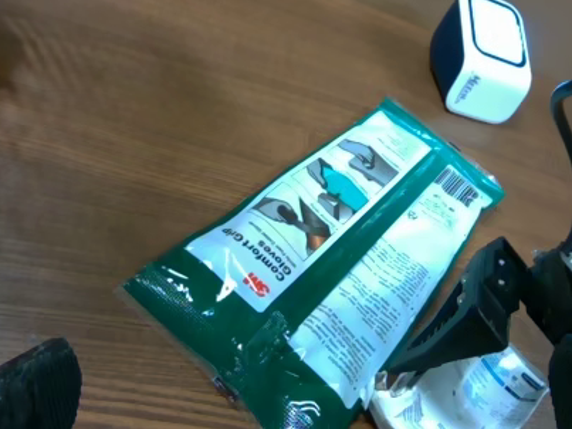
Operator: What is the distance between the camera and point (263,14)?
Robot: 47.2 cm.
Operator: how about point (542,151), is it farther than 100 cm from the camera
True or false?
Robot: False.
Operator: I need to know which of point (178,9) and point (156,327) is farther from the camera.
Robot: Point (178,9).
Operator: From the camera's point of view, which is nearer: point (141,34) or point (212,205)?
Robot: Point (212,205).
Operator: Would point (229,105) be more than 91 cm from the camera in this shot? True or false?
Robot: False.
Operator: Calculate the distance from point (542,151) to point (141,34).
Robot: 43.7 cm.
